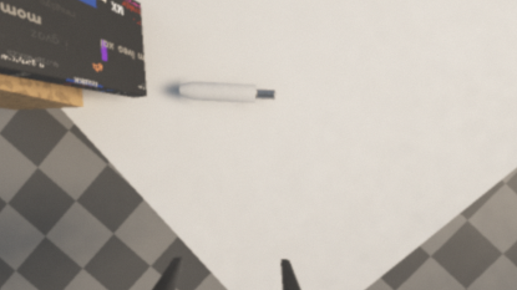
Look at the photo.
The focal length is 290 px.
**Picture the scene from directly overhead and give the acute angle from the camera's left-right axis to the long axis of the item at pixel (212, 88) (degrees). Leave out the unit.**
3

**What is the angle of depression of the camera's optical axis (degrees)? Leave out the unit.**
90

